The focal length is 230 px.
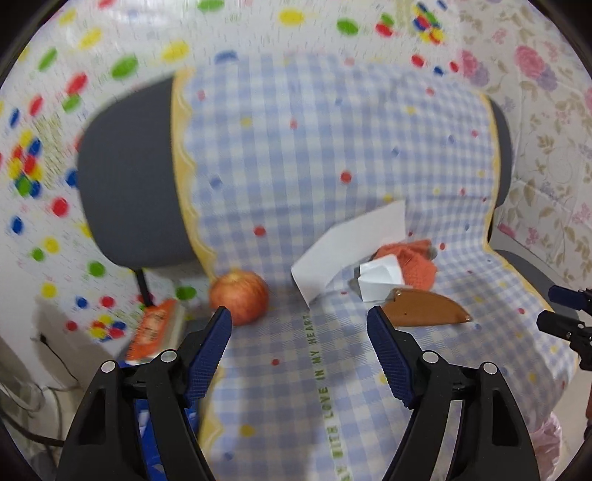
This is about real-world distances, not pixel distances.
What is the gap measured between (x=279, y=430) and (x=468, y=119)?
1.811 ft

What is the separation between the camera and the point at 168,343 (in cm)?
24.8

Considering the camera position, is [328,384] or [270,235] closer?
[328,384]

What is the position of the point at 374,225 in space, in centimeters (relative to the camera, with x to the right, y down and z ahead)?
(11.1, -3.8, 31.8)

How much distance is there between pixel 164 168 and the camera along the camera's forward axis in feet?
0.778

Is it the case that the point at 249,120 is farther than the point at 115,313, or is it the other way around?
the point at 115,313

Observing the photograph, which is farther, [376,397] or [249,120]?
[249,120]

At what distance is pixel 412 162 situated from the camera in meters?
0.290

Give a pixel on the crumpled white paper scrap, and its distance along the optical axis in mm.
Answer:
(381,279), 293 mm

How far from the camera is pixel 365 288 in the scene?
0.298 meters

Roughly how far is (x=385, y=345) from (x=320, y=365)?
0.174 meters

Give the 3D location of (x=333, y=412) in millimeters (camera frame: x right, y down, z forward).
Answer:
(35, 160, 185)

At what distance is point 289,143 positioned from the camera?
24.9 centimetres

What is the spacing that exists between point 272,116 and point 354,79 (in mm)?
128

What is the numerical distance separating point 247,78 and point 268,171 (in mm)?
130

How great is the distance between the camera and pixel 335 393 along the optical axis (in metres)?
0.203

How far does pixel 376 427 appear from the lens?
6.31 inches

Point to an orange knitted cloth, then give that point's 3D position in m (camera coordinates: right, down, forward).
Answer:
[414,261], at (0.170, 0.013, 0.304)

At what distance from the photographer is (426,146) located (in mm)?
286
